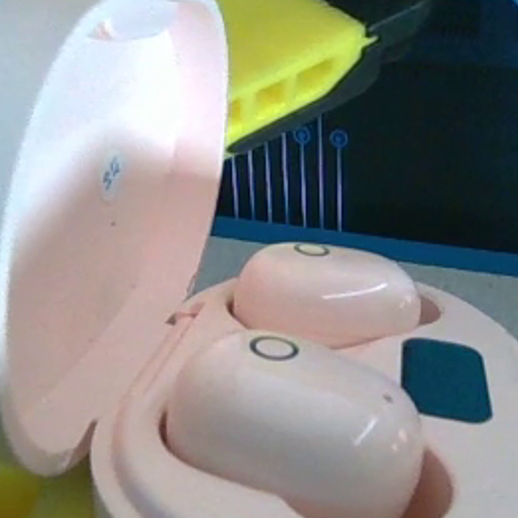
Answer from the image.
Could you tell me the width of the pink earbud seen at (272,413) in mm? Roughly is fine.
=> 13mm
Actual length of the pink earbud seen at (272,413), please. I need it in mm. Roughly is fine.
=> 22mm
